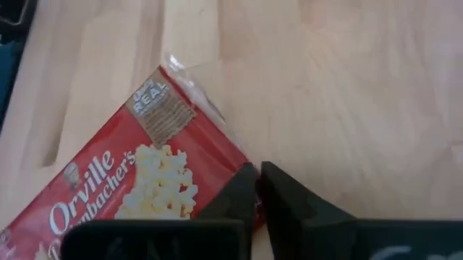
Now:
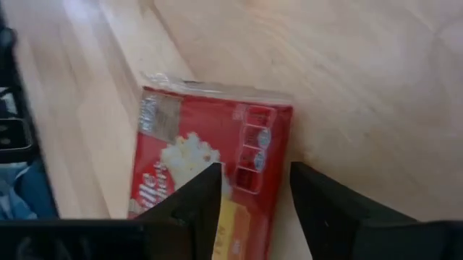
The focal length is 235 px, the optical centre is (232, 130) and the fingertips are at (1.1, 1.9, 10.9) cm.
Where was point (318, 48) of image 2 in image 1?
[346, 100]
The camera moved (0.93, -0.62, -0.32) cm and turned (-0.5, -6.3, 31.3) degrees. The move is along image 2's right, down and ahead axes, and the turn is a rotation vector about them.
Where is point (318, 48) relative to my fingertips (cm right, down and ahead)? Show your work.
In image 1: (346, 100)
Lens distortion: small
With the camera's turn undone = (346, 100) rotated by (0.5, 6.3, -31.3) degrees = (343, 31)
Shift in x = 343 - 318 = 25 px
Pixels from centre = 343 - 232 = 111 px
Depth = (focal length × move right - pixels from centre × move ahead) / shift = (235 × 0.93 - 111 × (-0.32)) / 25 = (218.55 - (-35.52)) / 25 = 254.07 / 25 = 10.2 cm
Right of the camera = (x - centre x) × depth / focal length = (318 - 232) × 10.2 / 235 = 3.7 cm
Down from the camera = (y - centre y) × depth / focal length = (48 - 130) × 10.2 / 235 = -3.6 cm
From the fingertips = (right, down, depth) - fingertips = (3.7, -3.6, 10.2) - (1.1, 1.9, 10.9) = (2.6, -5.5, -0.7) cm
If I closed now, would that point be between the fingertips? no
